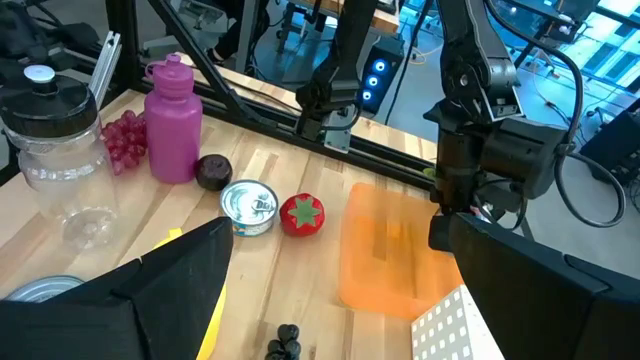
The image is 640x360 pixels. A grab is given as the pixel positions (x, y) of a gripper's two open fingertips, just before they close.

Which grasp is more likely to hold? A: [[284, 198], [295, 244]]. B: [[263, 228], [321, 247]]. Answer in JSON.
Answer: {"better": "A", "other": "slips"}

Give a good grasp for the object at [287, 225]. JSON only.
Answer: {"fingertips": [[273, 208], [327, 230]]}

